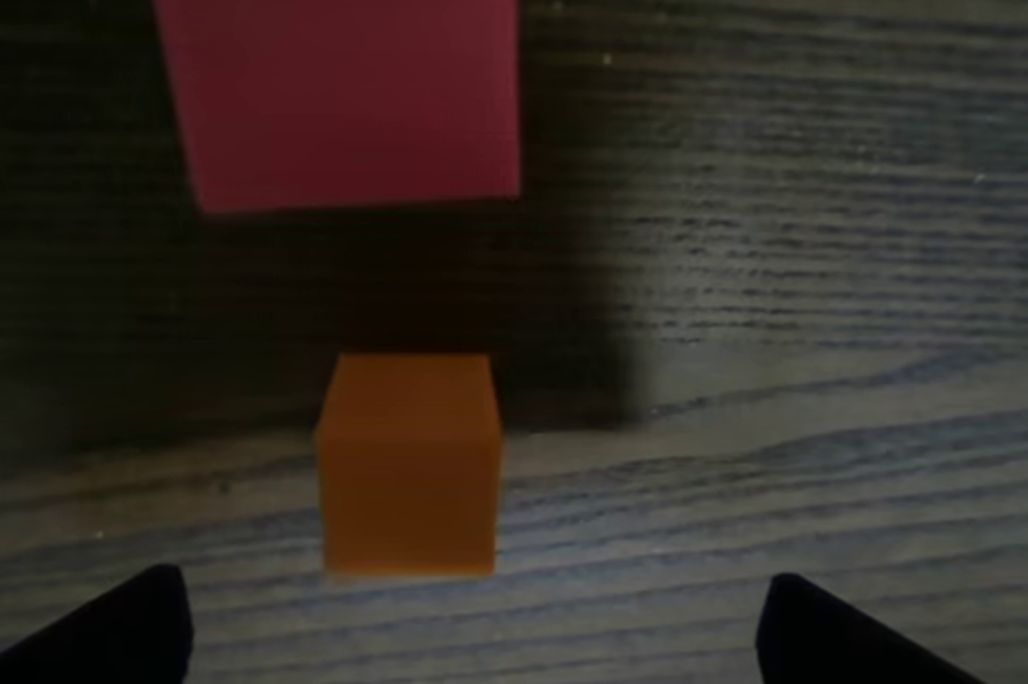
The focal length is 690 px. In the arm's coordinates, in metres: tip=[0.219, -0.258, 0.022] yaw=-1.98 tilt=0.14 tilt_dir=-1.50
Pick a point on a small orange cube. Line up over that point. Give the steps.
Small orange cube: pixel (410, 430)
Where the gripper would land: (464, 588)
Error right in the picture ≈ -0.006 m
Error up in the picture ≈ 0.025 m
Picture right, in the arm's axes = (cos(yaw), sin(yaw)) = (cos(-1.98), sin(-1.98)) = (-0.398, -0.917)
Picture up, in the arm's axes = (-sin(yaw), cos(yaw)) = (0.917, -0.398)
Move = error right * picture right + error up * picture up = -0.006 * (-0.398, -0.917) + 0.025 * (0.917, -0.398) = (0.025, -0.004) m
Goal = tip + move = (0.219, -0.258) + (0.025, -0.004) = (0.244, -0.262) m
Distance to move = sqrt(0.025^2 + (-0.004)^2) = 0.025 m
Lined up before the move (within 0.02 m)? 0.025 >= 0.02, so no
